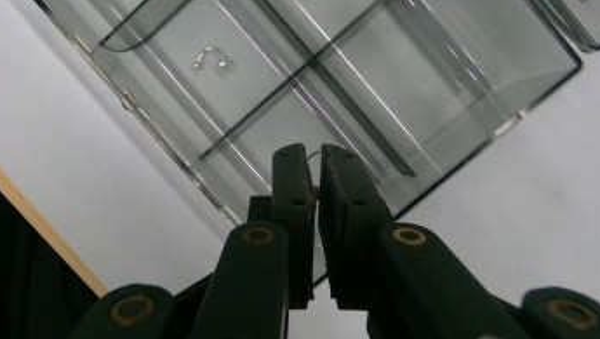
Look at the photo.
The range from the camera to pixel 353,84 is 16.8 centimetres.
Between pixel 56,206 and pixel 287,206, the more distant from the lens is pixel 56,206.
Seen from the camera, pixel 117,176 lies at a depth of 17.1 centimetres.
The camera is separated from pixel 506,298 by 18.1 centimetres.
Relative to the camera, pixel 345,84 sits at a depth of 16.8 centimetres.
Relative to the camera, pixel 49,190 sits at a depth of 17.2 centimetres.
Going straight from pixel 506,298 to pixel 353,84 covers 12.3 centimetres.
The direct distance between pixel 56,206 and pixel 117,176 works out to 3.3 centimetres.
